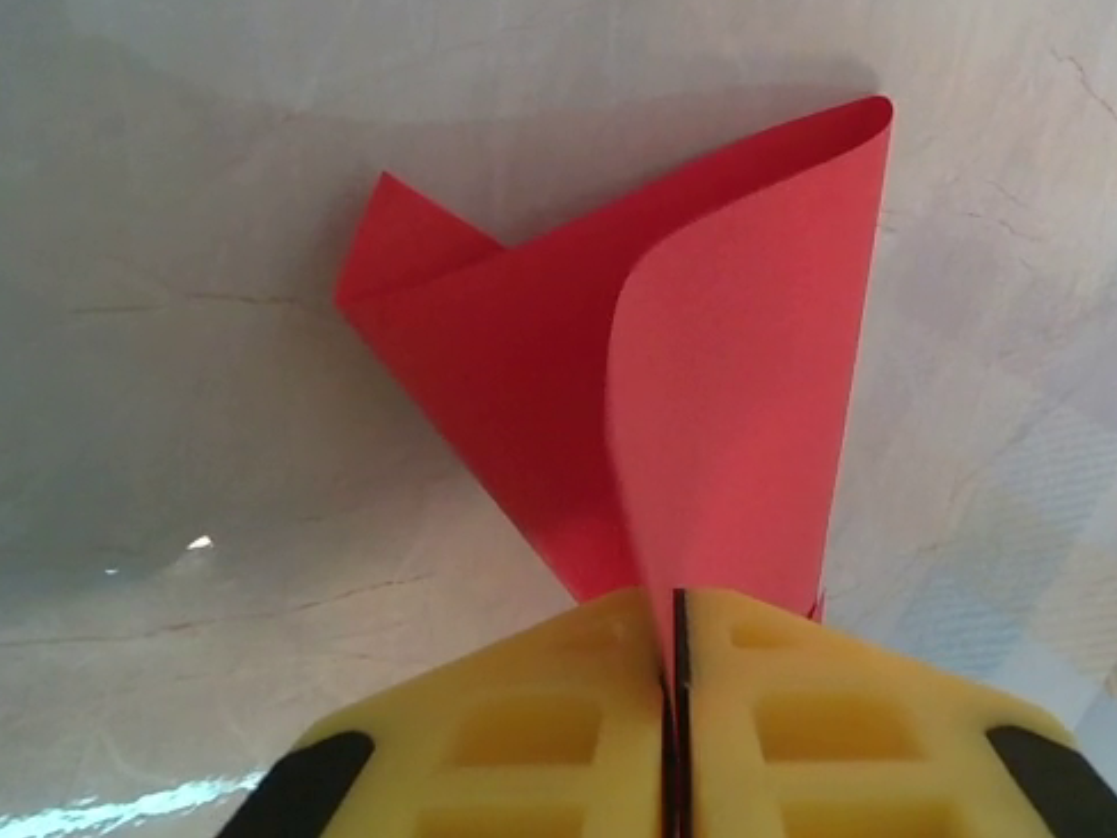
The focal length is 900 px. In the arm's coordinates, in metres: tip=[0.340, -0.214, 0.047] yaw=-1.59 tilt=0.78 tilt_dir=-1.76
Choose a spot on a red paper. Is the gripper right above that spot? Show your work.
Red paper: pixel (637, 372)
Going straight down, the gripper lands at: (597, 567)
Gap right in the picture ≈ 0.013 m
Gap up in the picture ≈ 0.018 m
Picture right, in the arm's axes = (cos(yaw), sin(yaw)) = (cos(-1.59), sin(-1.59)) = (-0.019, -1.000)
Picture up, in the arm's axes = (-sin(yaw), cos(yaw)) = (1.000, -0.019)
Move = gap right × picture right + gap up × picture up = 0.013 × (-0.019, -1.000) + 0.018 × (1.000, -0.019) = (0.018, -0.013) m
New position = tip + move = (0.340, -0.214) + (0.018, -0.013) = (0.358, -0.227) m
Distance to move = √(0.018² + (-0.013)²) = 0.022 m
Lined up (within 0.02 m)? 0.022 ≥ 0.02, so no
